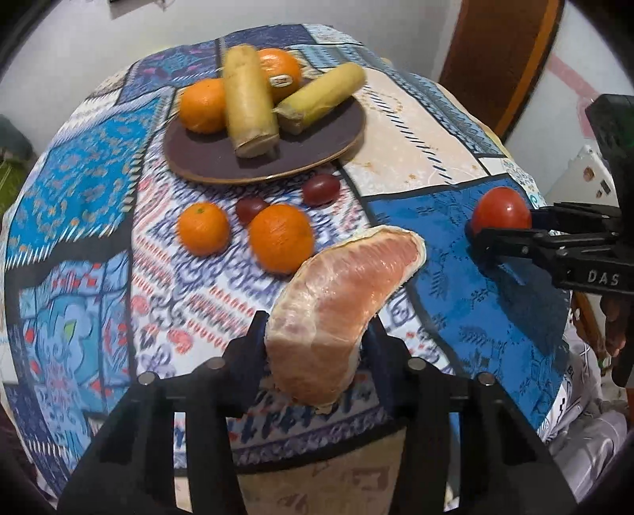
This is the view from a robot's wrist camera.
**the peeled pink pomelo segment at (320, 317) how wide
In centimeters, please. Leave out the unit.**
4.0

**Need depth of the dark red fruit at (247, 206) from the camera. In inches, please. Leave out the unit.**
5.7

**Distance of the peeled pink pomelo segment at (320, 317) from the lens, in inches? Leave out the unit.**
4.0

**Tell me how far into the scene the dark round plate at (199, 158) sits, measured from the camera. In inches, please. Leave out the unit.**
6.8

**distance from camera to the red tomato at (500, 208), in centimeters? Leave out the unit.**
12.9

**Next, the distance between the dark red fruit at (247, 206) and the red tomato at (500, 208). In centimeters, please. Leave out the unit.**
16.8

